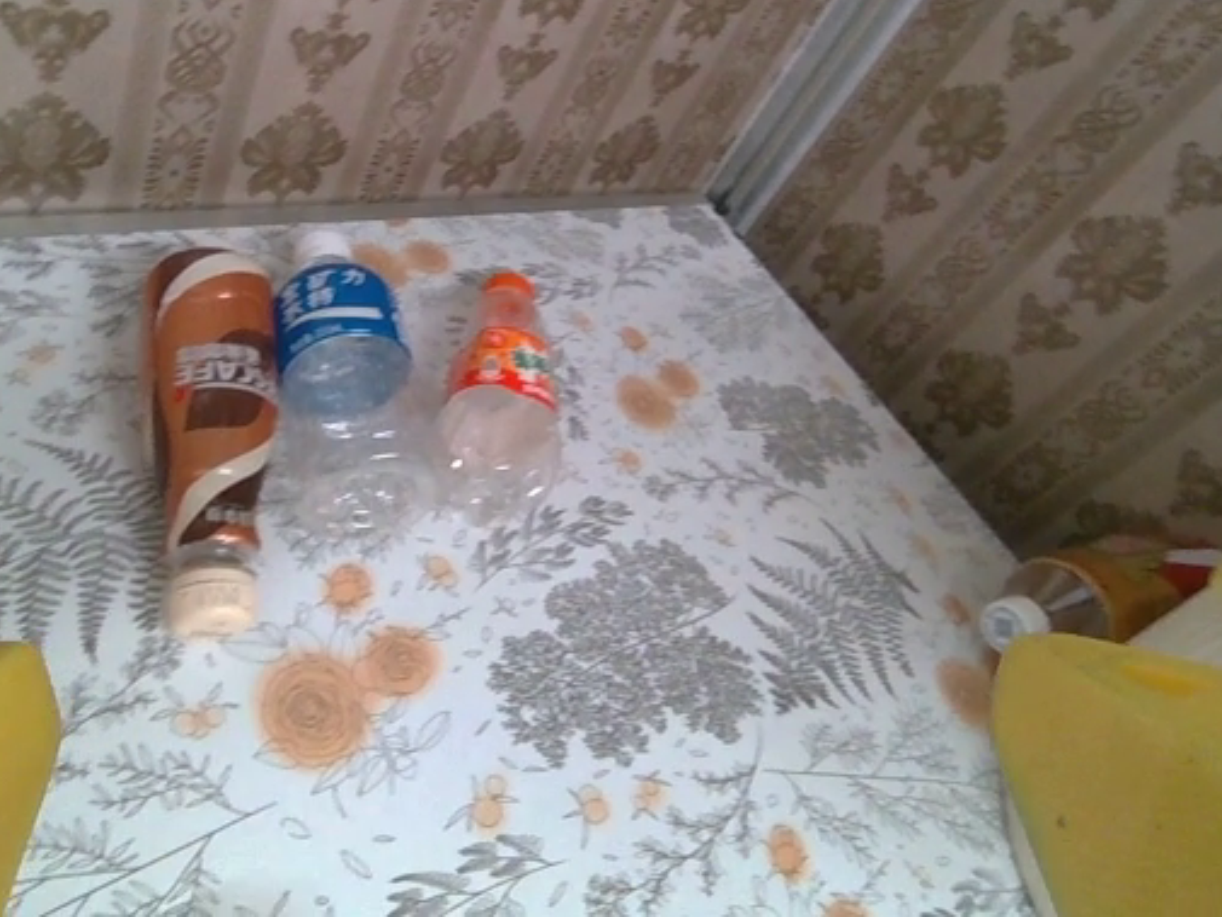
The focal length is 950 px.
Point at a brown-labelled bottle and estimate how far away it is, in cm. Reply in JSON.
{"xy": [209, 337], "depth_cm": 39.1}
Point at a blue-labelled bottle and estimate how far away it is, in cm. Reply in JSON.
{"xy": [354, 431], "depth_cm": 46.0}
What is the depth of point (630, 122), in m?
0.711
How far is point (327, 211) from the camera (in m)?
0.591
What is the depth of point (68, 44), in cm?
44.2
